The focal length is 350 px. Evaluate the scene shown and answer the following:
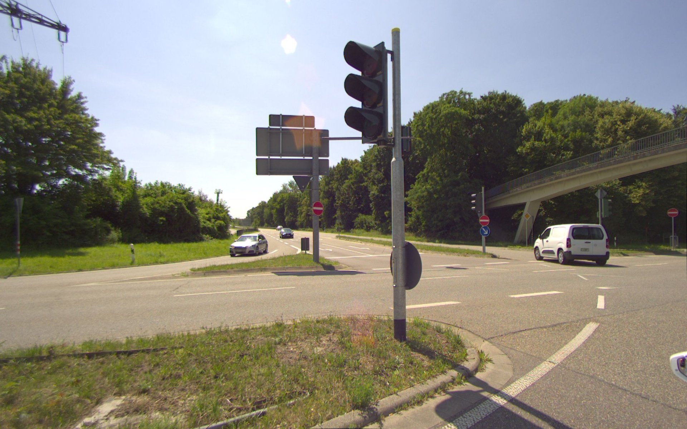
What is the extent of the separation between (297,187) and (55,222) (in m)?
16.1

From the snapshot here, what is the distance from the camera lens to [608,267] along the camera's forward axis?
43.3ft

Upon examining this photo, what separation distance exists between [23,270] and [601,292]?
64.2ft

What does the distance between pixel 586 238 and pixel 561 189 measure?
1980 centimetres

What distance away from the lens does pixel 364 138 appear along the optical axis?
438 cm

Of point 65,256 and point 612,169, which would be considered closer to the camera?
point 65,256

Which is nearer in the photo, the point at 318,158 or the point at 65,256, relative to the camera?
the point at 318,158

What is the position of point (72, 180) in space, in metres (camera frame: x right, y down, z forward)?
(-17.81, -2.31, 22.90)

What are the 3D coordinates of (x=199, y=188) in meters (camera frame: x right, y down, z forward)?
(-17.58, -3.31, 42.21)

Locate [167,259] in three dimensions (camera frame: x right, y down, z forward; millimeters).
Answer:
(-9884, 2267, 19498)

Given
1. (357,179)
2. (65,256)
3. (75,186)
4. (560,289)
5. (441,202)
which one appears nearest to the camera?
(560,289)

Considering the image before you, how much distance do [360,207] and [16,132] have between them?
6137 cm

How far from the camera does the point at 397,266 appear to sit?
172 inches

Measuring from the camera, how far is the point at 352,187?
252 feet

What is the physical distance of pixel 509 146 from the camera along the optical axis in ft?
149

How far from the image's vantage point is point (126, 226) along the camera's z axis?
26983mm

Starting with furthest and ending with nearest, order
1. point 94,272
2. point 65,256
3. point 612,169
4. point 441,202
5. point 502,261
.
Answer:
point 441,202, point 612,169, point 65,256, point 502,261, point 94,272

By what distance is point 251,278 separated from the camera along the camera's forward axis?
35.3 ft

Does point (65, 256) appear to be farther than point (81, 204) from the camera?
No

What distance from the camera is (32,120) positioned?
23524 mm

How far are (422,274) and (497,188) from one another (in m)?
40.3

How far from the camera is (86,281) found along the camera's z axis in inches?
420

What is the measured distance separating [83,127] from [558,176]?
120ft
